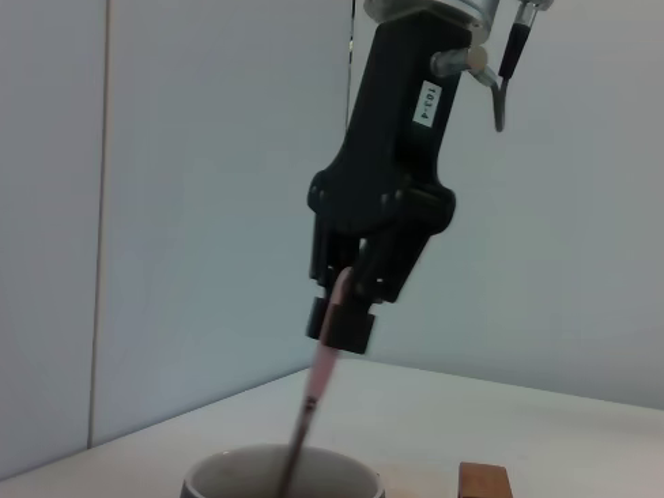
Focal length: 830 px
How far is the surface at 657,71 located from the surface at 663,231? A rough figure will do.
I'd say 16 centimetres.
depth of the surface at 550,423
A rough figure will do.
It's 75 centimetres away.
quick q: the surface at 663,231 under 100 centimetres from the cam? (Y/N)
Y.
